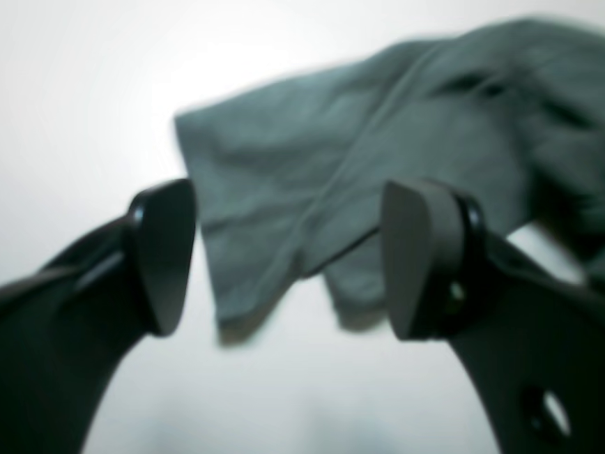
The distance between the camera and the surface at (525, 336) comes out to 3 inches.
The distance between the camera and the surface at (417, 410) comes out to 9 inches.
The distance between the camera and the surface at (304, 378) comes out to 9 inches.
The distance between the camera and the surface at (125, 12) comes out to 12 inches.
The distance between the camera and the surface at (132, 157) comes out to 10 inches.
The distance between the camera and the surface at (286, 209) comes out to 10 inches.
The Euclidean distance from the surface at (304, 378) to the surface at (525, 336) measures 7 inches.
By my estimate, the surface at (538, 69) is 11 inches from the camera.
